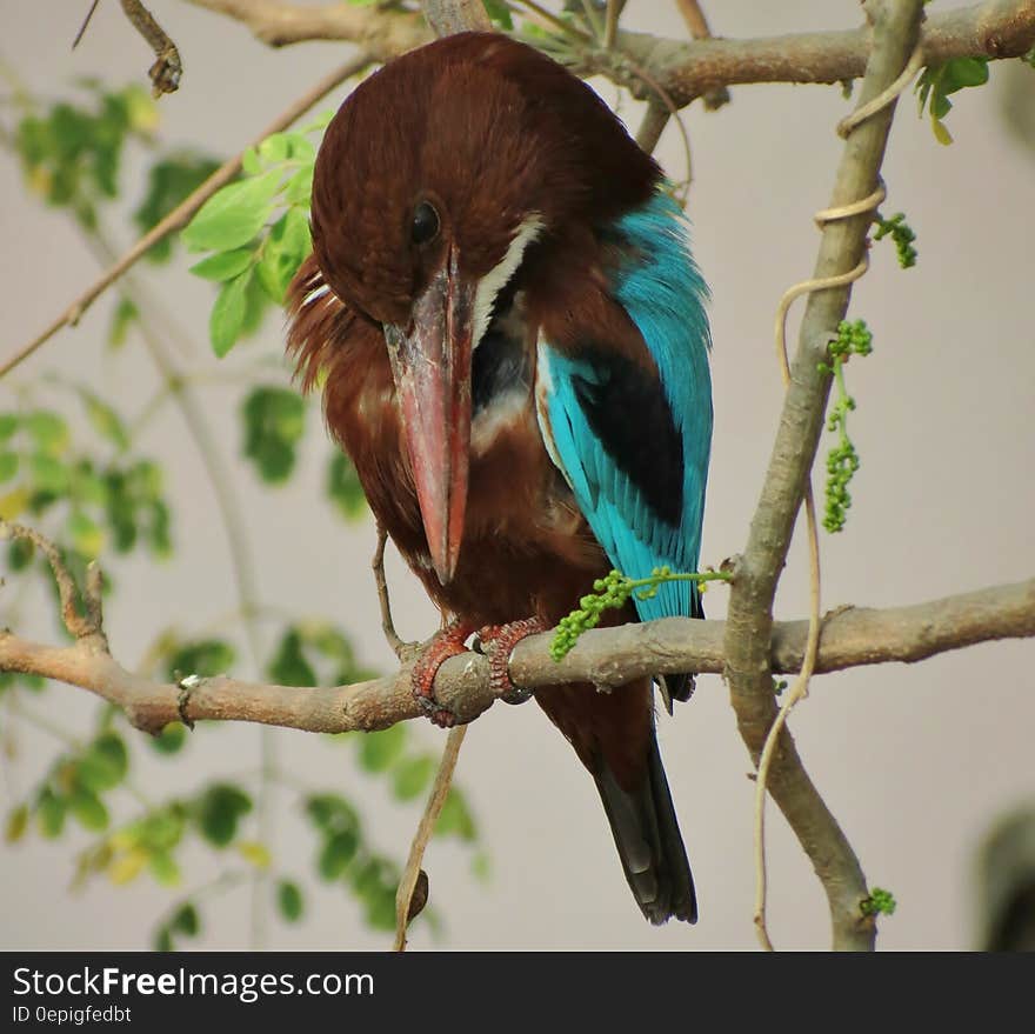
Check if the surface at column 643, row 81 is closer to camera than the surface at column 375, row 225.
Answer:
No
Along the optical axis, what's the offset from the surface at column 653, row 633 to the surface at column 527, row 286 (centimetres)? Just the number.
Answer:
9.9
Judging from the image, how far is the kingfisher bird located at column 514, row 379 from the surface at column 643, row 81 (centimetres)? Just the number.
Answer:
9.7
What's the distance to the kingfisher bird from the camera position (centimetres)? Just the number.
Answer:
53.2
